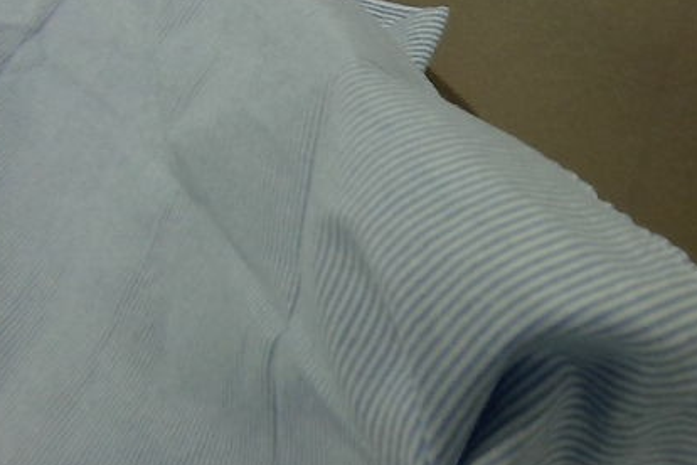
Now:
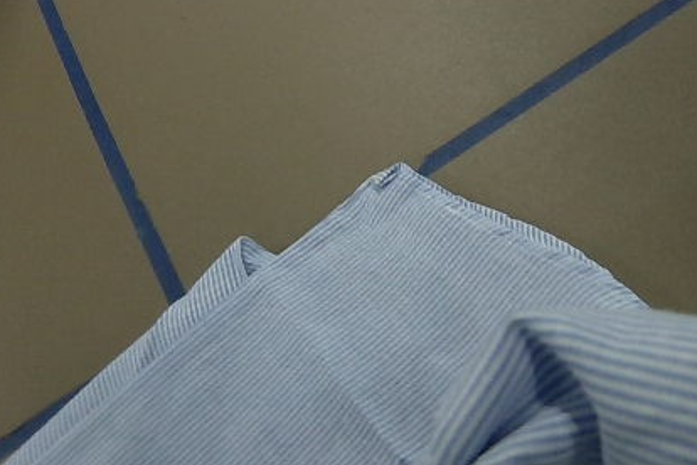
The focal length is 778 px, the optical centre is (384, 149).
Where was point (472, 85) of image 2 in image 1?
out of view
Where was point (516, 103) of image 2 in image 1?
out of view
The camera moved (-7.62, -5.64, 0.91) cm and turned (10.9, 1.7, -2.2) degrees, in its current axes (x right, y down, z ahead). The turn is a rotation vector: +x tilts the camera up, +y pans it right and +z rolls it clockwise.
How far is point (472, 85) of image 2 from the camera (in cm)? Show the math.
In image 1: out of view, so can't triangulate
Depth by eye ≈ 39.8 cm
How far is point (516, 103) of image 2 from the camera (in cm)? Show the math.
In image 1: out of view, so can't triangulate
Depth by eye ≈ 38.4 cm
